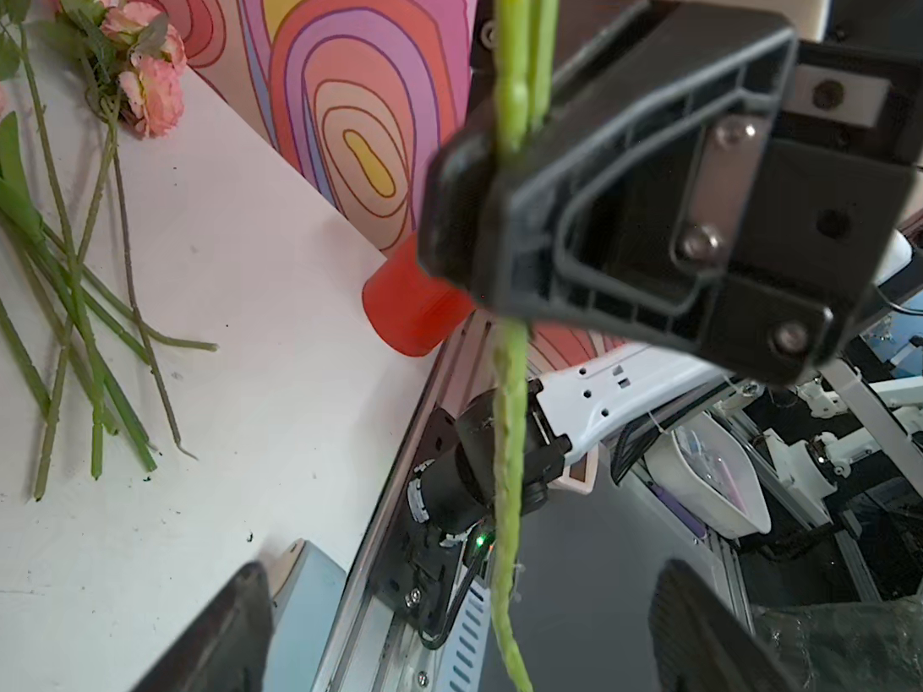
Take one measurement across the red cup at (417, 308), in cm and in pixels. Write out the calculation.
Real size: about 10.1 cm
Edge pixels: (380, 266), (444, 339)
Size in the image = sqrt((444 - 380)^2 + (339 - 266)^2) = 97 px
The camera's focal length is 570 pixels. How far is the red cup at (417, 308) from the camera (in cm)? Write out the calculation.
Depth = focal length * real size / size in the image = 570 * 10.1 / 97 = 59.4 cm
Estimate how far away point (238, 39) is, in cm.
69.7
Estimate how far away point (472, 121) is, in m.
0.076
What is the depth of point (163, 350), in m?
0.425
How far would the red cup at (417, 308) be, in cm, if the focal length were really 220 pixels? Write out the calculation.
Depth = focal length * real size / size in the image = 220 * 10.1 / 97 = 22.9 cm
